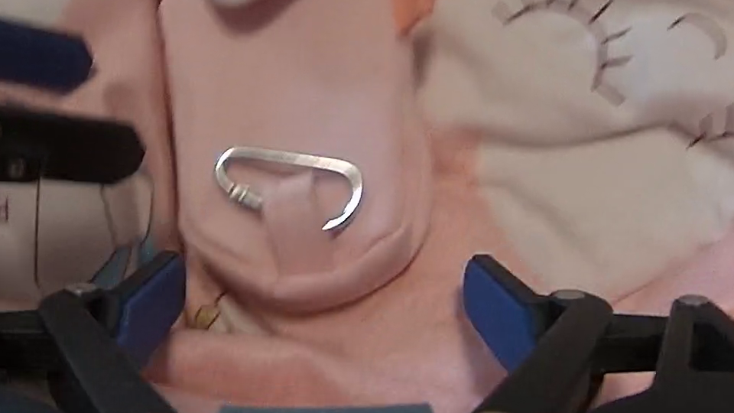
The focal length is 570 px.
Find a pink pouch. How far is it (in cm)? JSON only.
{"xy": [308, 69], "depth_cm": 18.6}
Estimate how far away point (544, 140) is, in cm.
20.1
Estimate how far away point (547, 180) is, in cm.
19.6
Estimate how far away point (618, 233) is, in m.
0.182
